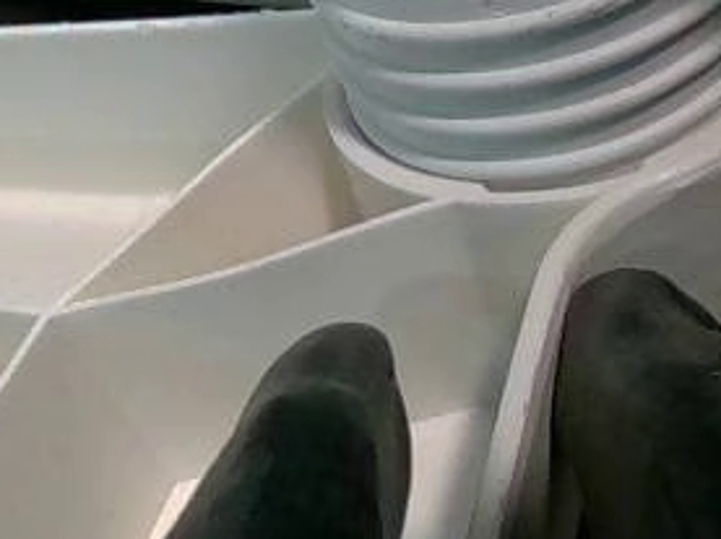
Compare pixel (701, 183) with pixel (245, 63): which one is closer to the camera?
pixel (701, 183)
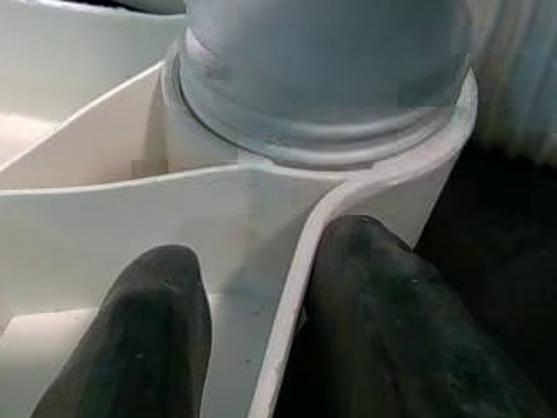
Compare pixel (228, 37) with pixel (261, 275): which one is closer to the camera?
pixel (228, 37)
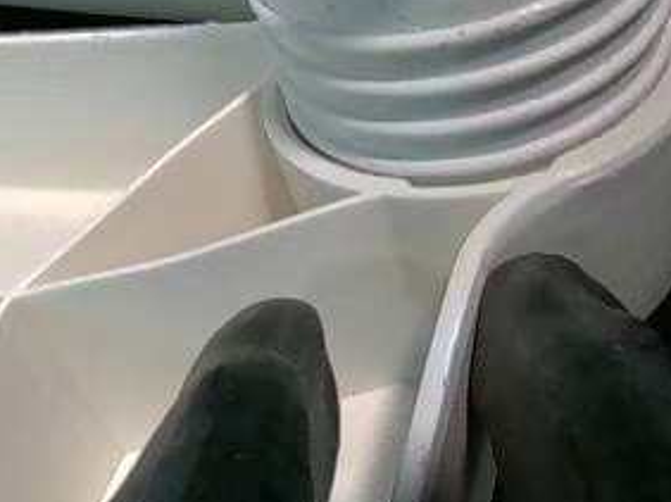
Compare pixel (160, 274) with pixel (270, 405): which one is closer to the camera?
pixel (270, 405)
